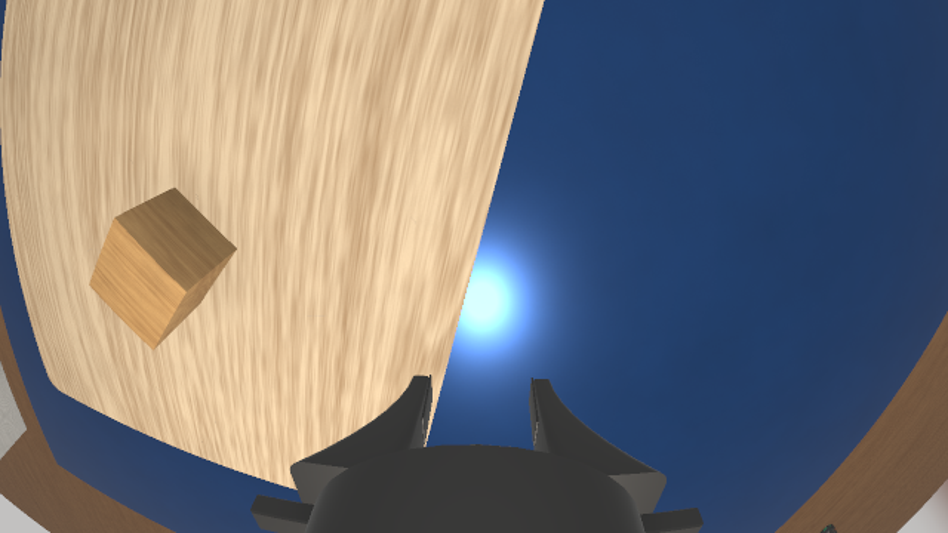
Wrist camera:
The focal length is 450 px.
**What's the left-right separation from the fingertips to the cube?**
left by 137 mm

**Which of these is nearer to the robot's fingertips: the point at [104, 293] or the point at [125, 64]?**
the point at [104, 293]

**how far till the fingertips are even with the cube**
around 28 mm

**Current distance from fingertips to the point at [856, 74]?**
around 245 mm

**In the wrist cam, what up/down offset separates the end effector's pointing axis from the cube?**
up by 30 mm

